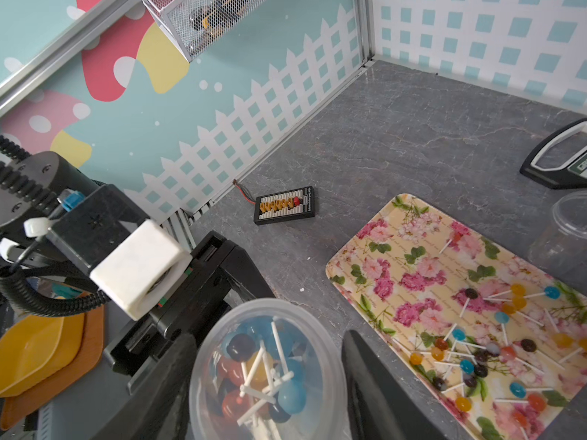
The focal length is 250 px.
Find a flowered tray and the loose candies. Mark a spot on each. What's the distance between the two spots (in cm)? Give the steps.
Flowered tray: at (396, 267), depth: about 41.9 cm
Loose candies: at (483, 354), depth: about 32.1 cm
Gap in the image plane: about 10.6 cm
Depth gap = 41.9 - 32.1 = 9.8 cm
Distance = sqrt(gap in the image plane^2 + depth gap^2) = sqrt(10.6^2 + 9.8^2) = 14.4 cm
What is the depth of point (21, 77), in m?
0.421
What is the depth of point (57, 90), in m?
0.470
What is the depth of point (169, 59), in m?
0.534
